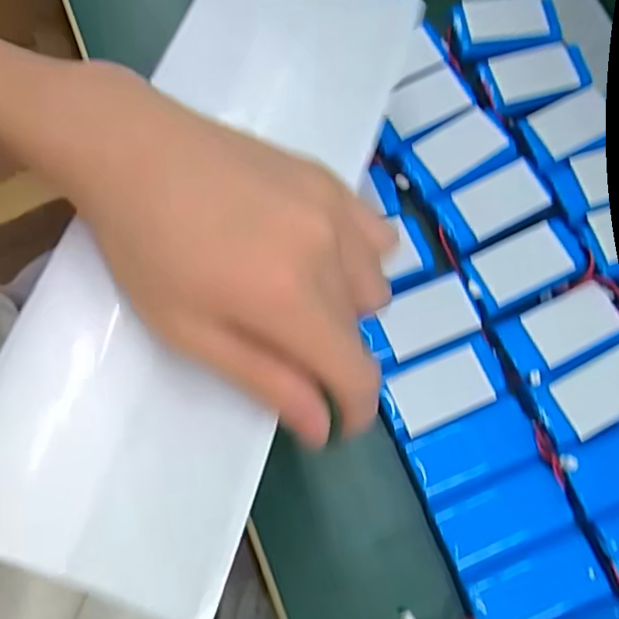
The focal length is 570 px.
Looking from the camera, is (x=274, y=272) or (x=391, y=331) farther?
(x=391, y=331)

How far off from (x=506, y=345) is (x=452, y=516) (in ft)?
0.31

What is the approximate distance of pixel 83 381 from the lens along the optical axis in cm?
22.6

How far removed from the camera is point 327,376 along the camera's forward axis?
0.20 m

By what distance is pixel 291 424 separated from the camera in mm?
203

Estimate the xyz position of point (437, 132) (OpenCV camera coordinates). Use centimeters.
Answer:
(7.6, -10.5, 33.8)

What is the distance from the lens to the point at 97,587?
19.5 centimetres

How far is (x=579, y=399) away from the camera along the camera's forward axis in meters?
0.30

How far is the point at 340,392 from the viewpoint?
20.5cm

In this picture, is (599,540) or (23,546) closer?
(23,546)

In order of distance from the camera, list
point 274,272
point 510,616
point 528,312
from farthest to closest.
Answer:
point 528,312 → point 510,616 → point 274,272

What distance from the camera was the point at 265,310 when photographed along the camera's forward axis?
189 millimetres

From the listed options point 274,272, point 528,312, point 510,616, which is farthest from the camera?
point 528,312

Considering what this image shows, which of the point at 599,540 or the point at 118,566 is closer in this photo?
the point at 118,566

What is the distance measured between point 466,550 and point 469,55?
0.29 m

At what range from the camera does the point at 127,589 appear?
0.636 feet

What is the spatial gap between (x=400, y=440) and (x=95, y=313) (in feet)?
0.54

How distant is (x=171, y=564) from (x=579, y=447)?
213 millimetres

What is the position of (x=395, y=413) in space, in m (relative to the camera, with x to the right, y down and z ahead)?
(0.045, 0.055, 0.301)

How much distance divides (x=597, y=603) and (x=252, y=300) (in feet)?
0.78

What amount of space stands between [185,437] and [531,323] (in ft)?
0.65

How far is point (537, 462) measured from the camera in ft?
0.97

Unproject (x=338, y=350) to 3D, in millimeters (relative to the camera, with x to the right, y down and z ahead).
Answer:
(10, 14, 199)
